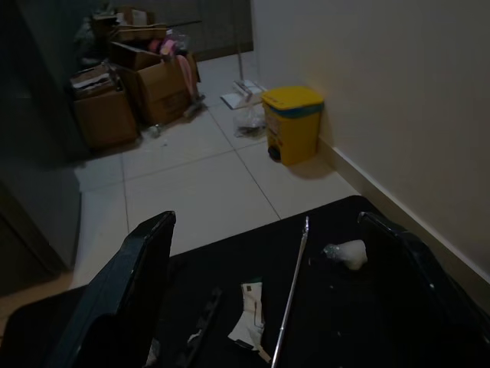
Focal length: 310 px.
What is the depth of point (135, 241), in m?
0.083
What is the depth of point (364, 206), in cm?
108.5
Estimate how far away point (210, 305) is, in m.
0.830
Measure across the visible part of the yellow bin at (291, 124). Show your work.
Real size ≈ 22.5 cm
Opposite edges: (266, 128), (319, 121)
Apparent size = √((319 - 266)² + (128 - 121)²) = 53 px
